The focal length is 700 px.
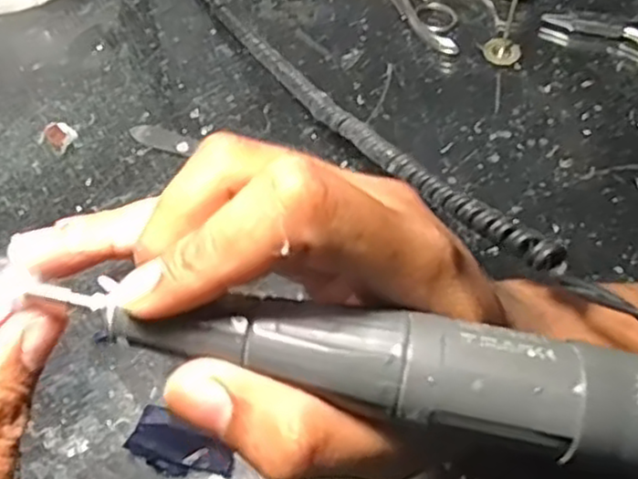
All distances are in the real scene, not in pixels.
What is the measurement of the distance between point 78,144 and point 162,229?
25.0 centimetres

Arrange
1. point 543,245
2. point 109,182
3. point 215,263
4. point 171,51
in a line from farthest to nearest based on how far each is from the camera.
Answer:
point 171,51, point 109,182, point 543,245, point 215,263

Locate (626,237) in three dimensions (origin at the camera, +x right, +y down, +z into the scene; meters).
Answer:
(0.150, -0.002, 0.340)

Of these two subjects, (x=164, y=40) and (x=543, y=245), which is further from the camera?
(x=164, y=40)

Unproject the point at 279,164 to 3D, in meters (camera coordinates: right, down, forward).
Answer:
(-0.008, -0.017, 0.150)

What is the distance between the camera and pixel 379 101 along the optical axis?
40.3 cm

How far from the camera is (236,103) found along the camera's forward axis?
1.352 ft

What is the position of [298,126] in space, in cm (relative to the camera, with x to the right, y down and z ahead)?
(-1.2, -6.6, 39.6)

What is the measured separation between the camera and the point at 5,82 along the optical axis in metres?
0.437

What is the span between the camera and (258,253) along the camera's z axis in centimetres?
15.1

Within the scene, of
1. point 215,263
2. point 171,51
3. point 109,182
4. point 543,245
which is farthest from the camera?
point 171,51

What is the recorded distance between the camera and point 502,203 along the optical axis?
0.358 m

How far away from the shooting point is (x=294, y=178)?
14.7 centimetres

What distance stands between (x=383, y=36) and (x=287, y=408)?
0.320m

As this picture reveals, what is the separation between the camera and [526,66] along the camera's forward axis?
0.409m

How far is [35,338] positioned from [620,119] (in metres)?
0.323

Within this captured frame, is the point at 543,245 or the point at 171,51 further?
the point at 171,51

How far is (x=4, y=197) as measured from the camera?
38.6 cm

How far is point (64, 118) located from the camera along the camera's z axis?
1.360 ft

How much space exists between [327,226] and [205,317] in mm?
41

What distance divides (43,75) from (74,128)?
58 millimetres

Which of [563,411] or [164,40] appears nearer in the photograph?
[563,411]

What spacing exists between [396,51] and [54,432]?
0.278 m
